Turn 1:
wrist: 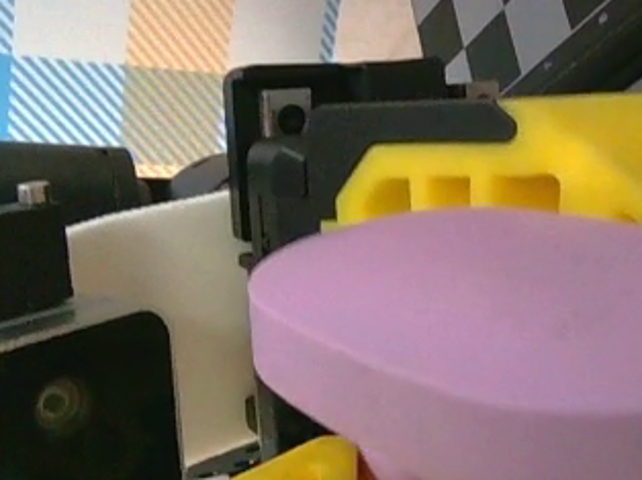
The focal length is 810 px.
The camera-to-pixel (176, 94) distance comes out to 72 cm.
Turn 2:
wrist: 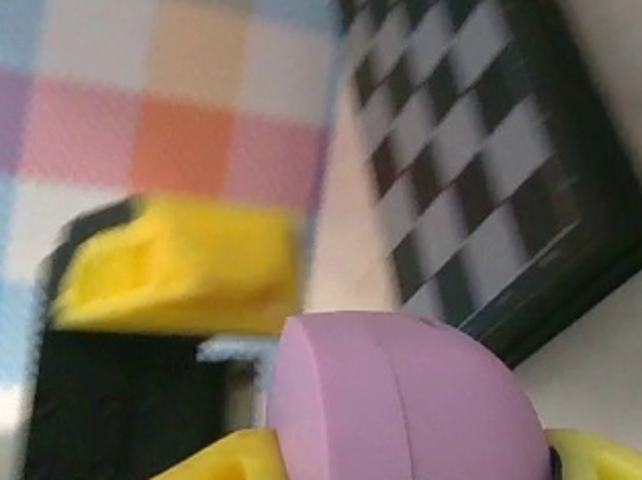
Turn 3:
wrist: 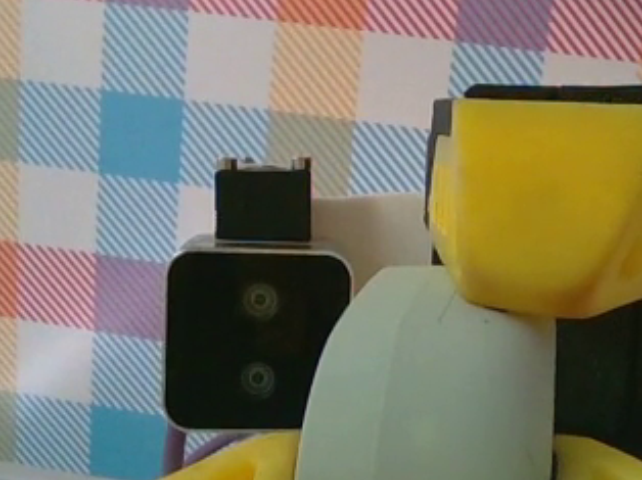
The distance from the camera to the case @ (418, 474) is 8 cm.
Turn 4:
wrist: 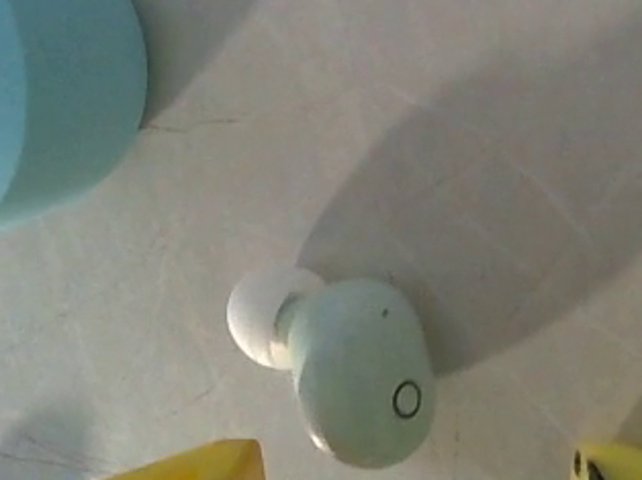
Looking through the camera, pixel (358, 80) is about 9 cm away.
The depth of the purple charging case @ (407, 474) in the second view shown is 7 cm.
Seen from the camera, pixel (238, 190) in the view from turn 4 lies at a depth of 10 cm.
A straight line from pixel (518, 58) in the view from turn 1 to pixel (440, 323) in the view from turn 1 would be 35 cm long.
